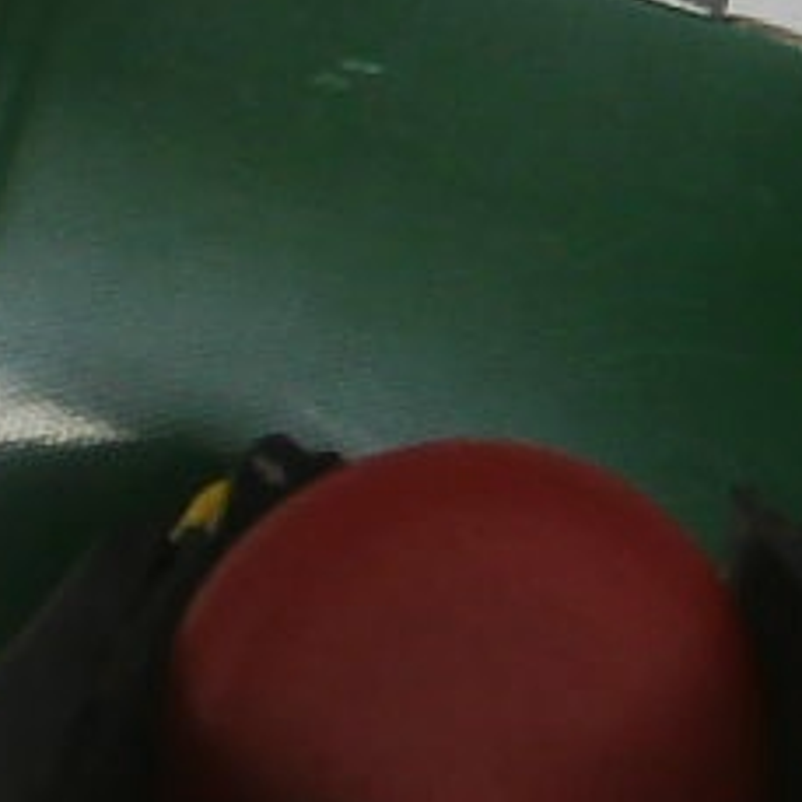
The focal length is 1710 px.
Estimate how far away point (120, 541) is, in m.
0.118
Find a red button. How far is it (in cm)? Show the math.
Location: (467, 779)
Endpoints: (162, 787), (761, 787)
Size in the image = 761 − 162 = 599 px
True size ≈ 3.8 cm
Distance from the camera = focal length × true size / size in the image = 1710 × 3.8 / 599 = 10.8 cm
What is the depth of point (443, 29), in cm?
18.7
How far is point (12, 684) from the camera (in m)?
0.097
